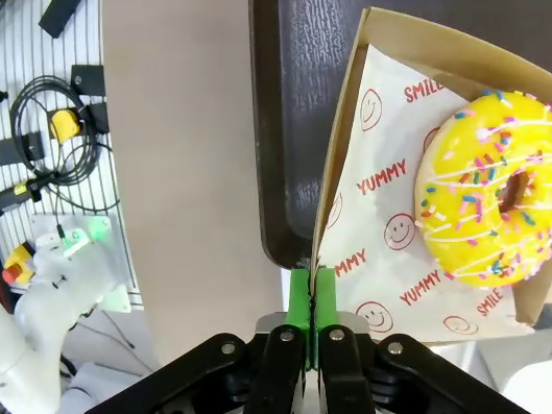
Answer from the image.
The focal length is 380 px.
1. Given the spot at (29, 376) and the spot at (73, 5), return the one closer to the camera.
That would be the spot at (29, 376).
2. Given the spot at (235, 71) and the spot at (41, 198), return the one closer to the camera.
That would be the spot at (235, 71).
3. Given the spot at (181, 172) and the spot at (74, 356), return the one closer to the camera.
That would be the spot at (181, 172).
